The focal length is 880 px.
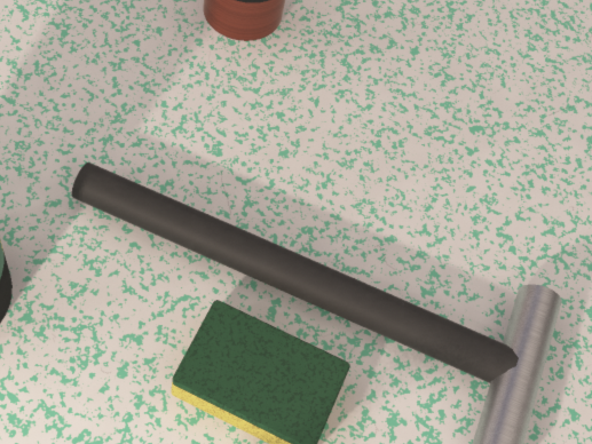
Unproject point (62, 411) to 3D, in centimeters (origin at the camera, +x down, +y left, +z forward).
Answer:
(10.7, 13.2, 48.9)

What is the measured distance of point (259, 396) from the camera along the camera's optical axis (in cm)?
48.6

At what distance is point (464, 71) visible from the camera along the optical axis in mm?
660

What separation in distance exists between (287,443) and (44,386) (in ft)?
0.468

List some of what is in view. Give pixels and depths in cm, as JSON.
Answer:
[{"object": "sponge", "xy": [260, 379], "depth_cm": 49.1}, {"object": "hammer", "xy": [361, 304], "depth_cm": 52.5}]

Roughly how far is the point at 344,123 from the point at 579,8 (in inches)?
9.25

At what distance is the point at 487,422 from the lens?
50.5cm

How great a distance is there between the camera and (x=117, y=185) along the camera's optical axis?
536 millimetres

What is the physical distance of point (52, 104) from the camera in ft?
1.931

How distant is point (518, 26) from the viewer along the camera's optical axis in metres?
0.691

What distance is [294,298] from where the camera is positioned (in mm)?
547

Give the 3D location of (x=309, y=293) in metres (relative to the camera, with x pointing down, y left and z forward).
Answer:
(0.043, -0.008, 0.529)

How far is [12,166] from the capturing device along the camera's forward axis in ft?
1.838
